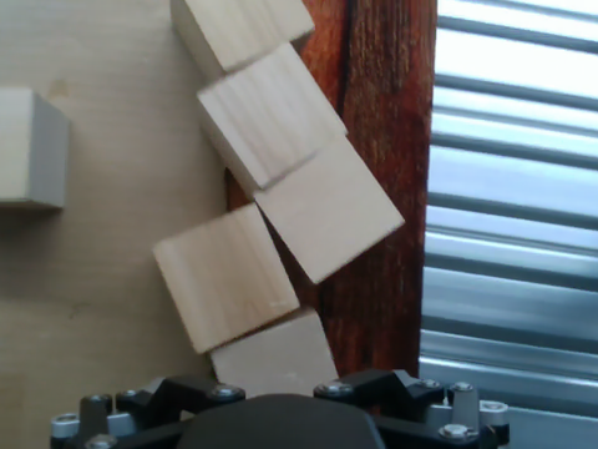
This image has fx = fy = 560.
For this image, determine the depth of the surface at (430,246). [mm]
I'd say 364 mm.
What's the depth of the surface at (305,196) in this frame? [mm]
I'd estimate 299 mm.
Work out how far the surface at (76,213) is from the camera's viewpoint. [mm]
341 mm from the camera.
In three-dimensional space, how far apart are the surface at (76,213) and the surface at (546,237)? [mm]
~298 mm
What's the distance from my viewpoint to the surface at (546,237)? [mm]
That's 371 mm.
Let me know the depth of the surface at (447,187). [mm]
Close to 368 mm.
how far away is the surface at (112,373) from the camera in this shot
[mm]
Maybe 336 mm.
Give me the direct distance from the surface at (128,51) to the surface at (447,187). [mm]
About 220 mm apart.
